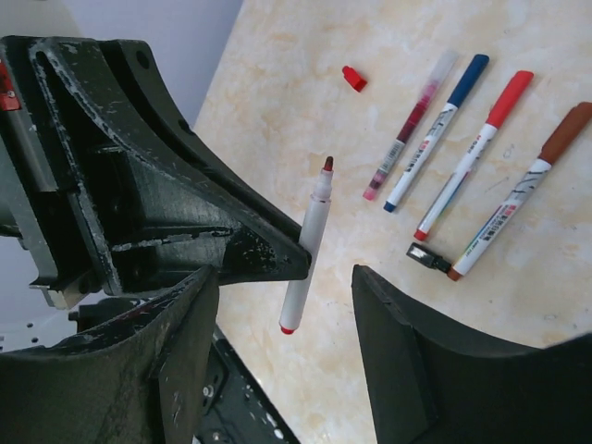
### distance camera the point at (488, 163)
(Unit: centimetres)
26.8 centimetres from the camera.

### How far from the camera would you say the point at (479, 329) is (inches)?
Looks like 9.9 inches.

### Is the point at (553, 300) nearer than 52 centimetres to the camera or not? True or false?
True

